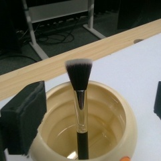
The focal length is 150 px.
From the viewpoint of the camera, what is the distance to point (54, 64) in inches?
13.98

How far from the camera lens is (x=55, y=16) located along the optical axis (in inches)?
65.00

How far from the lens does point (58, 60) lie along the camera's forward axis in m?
0.37

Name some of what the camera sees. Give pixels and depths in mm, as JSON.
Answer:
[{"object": "brush", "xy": [80, 100], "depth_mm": 147}, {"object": "pot", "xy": [113, 134], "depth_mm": 181}]

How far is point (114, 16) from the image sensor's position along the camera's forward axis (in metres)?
2.25

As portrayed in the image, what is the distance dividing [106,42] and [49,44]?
1.38 m

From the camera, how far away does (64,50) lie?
1.62 m

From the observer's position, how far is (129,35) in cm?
47.3

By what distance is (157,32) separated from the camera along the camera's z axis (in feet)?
1.60

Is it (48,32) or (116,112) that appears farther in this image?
(48,32)

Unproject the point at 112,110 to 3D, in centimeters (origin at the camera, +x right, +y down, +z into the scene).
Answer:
(3.7, 3.5, 16.6)

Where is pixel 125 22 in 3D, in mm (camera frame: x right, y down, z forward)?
(491, -637, 1566)

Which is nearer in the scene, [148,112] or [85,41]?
[148,112]

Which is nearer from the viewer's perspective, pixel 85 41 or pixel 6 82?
pixel 6 82

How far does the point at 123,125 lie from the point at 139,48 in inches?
11.75

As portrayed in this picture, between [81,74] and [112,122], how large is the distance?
0.08m

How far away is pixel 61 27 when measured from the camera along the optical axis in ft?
6.58

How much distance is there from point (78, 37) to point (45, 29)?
19.43 inches
